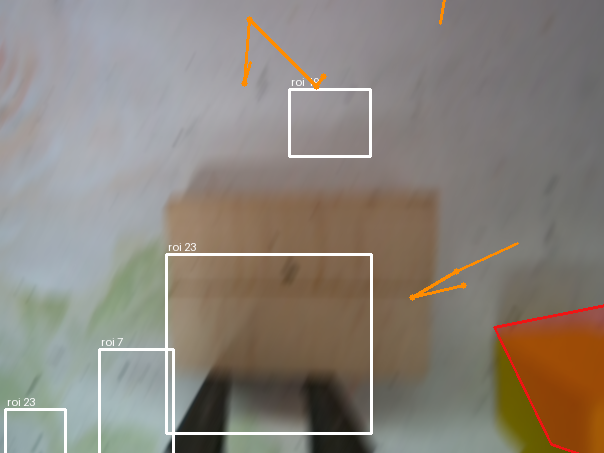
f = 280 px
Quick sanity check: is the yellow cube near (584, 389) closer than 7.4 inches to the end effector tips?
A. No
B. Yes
B
